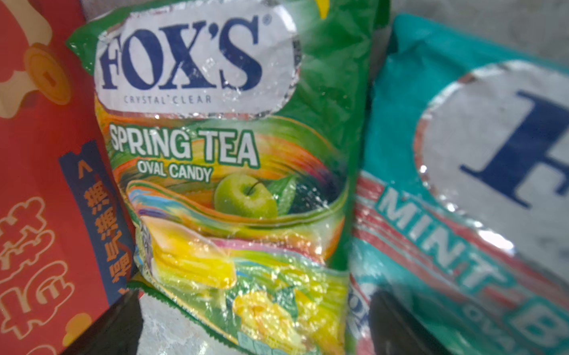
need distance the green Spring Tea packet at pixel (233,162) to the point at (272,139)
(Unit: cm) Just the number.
1.7
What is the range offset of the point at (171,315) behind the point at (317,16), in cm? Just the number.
15.4
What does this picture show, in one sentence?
It shows a close view of packaged candy lying next to a red item with gold decorations.
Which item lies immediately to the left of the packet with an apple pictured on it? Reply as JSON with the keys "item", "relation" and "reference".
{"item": "red item with gold designs", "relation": "left of", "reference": "packet with an apple pictured on it"}
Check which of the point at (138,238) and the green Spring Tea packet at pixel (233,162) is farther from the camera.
point at (138,238)
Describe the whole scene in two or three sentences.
Two candy packets lie side by side on a greyish surface: a green Fox's Spring Tea one in the middle and a teal one with mint lettering on the right, which runs out of the frame. On the left is a red item with gold designs and a dark blue strip bearing gold characters. Dark, blurry shapes, likely the gripper's tips, show at the bottom edge.
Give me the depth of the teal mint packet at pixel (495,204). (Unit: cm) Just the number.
6.5
